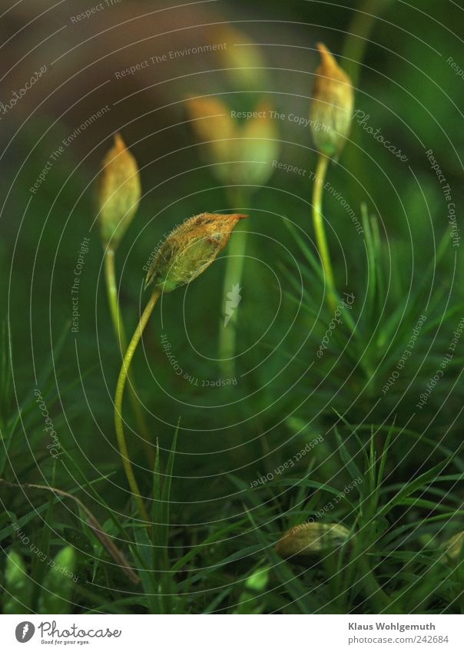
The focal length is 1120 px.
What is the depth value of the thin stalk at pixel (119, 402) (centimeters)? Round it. Looking through the camera, the thin stalk at pixel (119, 402) is about 8 cm away.
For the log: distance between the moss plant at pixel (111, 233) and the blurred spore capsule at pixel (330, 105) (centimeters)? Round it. In the real scene, the moss plant at pixel (111, 233) and the blurred spore capsule at pixel (330, 105) are separated by 2 cm, point to point.
